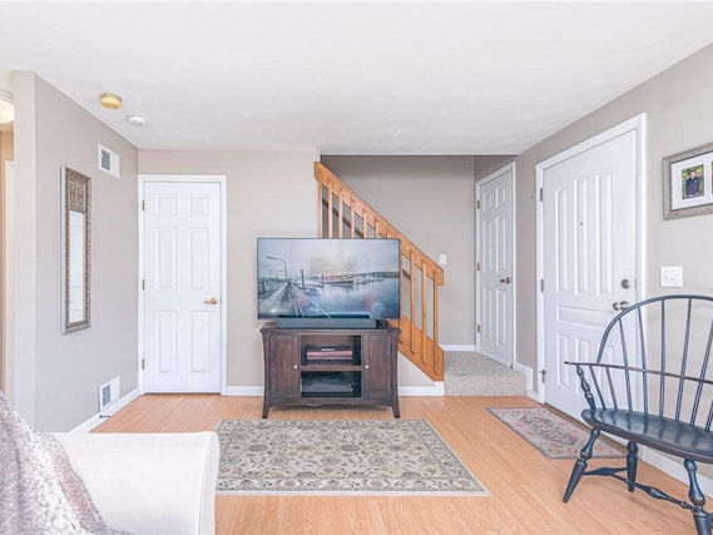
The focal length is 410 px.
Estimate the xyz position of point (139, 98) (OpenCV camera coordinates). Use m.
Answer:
(-1.40, -1.09, 2.56)

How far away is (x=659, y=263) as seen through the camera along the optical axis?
2.40 m

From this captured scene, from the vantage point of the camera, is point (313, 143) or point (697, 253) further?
point (313, 143)

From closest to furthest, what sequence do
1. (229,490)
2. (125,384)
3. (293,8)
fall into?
1. (293,8)
2. (229,490)
3. (125,384)

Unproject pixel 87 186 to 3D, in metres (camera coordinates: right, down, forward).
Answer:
(-1.88, -0.57, 2.75)

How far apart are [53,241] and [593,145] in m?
3.57

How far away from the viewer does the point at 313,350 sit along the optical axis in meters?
3.37

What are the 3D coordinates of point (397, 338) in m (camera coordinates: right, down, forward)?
(0.33, 0.57, 3.25)

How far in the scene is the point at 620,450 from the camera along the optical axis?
2.68 metres

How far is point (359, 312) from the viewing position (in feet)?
11.1

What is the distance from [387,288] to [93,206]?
2.32 metres

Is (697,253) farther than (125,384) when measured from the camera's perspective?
No

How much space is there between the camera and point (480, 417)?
127 inches

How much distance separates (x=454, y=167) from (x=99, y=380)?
4.17 metres

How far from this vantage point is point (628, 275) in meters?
2.62

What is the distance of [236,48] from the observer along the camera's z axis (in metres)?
1.99

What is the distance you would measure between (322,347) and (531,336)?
1876 millimetres

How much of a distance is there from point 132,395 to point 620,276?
3.90 m

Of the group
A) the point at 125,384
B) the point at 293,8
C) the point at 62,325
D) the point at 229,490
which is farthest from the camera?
the point at 125,384

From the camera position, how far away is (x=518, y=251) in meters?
3.94

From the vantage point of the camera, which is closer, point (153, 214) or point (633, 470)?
point (633, 470)

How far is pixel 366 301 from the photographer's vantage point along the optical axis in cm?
339

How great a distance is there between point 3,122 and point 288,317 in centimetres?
238
